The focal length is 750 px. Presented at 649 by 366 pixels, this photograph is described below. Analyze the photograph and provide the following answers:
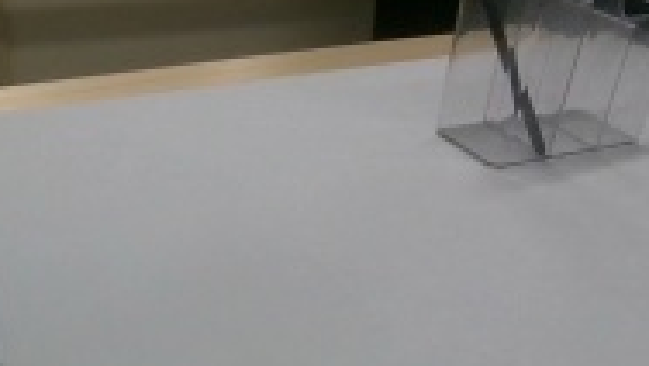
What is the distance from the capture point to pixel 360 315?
0.303 meters

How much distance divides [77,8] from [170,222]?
1.328 metres

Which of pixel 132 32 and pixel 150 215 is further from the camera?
pixel 132 32

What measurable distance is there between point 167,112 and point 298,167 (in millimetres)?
103

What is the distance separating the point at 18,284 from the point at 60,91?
0.268 m

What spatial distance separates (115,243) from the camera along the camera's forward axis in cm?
33.1

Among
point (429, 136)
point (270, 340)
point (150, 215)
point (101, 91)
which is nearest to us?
point (270, 340)

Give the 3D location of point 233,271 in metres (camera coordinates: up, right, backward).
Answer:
(-0.039, -0.040, -0.323)

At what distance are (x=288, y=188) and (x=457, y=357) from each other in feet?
0.470

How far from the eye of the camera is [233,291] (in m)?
0.309

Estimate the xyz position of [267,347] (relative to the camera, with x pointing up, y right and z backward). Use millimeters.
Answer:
(-62, -22, -280)

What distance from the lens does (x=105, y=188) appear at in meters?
0.374

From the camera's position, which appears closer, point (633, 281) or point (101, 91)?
point (633, 281)

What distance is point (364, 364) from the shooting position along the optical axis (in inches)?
10.92

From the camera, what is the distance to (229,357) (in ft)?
0.893

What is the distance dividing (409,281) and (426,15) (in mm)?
1214

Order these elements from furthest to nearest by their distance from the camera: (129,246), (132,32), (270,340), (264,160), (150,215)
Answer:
(132,32) > (264,160) > (150,215) > (129,246) > (270,340)

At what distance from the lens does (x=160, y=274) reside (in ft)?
1.027

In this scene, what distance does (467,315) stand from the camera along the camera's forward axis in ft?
1.022

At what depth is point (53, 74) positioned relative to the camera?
1.578 meters

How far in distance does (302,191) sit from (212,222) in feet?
0.191

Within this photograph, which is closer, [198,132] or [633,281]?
[633,281]

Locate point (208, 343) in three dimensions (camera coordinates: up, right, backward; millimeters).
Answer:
(-61, -44, -277)
